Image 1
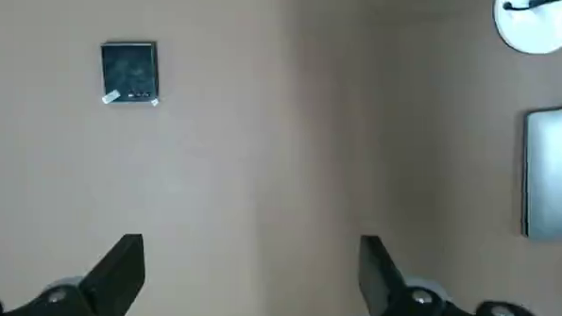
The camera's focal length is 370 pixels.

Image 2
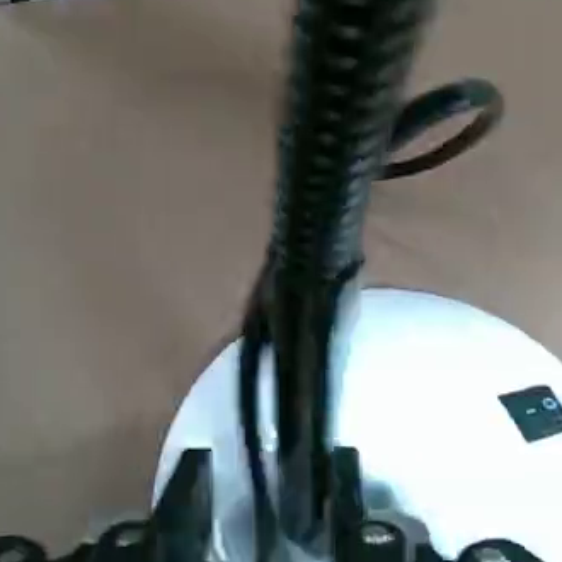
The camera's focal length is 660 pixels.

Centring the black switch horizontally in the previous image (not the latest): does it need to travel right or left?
right
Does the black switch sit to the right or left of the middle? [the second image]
right
